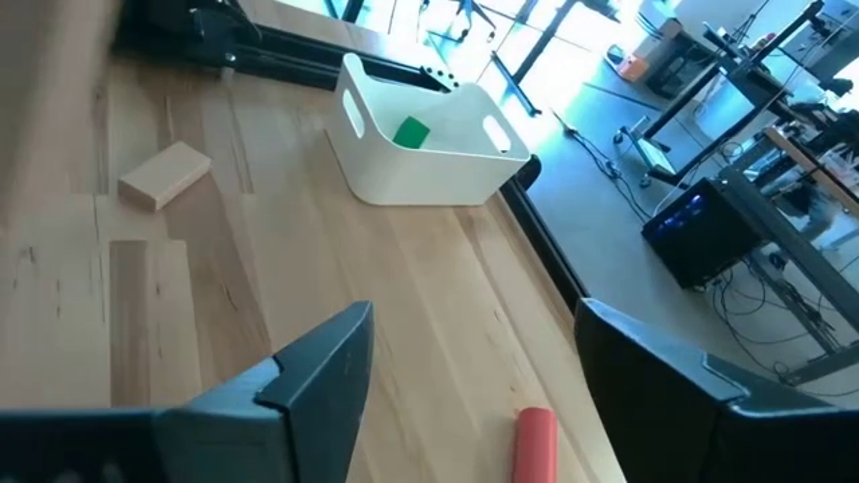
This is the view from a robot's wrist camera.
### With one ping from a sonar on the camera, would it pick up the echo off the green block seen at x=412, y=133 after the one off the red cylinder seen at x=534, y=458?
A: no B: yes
B

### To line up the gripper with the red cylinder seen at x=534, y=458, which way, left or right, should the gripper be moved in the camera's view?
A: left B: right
B

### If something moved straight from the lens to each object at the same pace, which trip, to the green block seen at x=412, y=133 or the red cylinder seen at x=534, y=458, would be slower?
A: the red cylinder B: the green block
B

